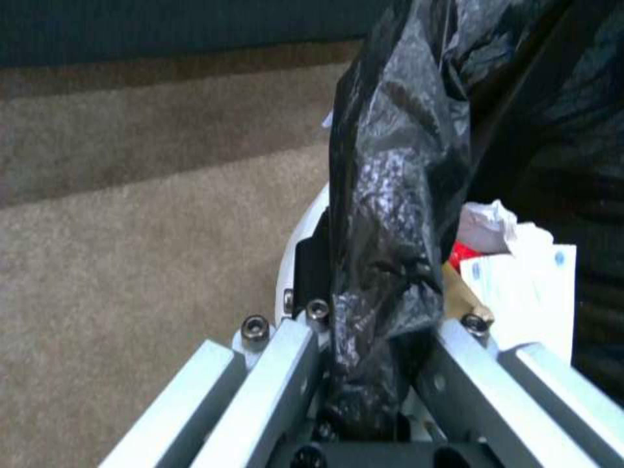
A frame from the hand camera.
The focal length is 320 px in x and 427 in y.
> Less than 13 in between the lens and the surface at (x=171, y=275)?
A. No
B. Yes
A. No
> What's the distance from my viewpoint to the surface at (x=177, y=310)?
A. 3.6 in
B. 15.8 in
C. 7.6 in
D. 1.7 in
B. 15.8 in
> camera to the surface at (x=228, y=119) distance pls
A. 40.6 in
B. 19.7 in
B. 19.7 in
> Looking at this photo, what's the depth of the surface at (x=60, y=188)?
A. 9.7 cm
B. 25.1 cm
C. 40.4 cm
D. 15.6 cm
C. 40.4 cm
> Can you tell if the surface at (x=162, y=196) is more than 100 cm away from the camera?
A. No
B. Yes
A. No
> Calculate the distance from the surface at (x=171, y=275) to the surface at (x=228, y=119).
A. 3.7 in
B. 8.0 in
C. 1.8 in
B. 8.0 in
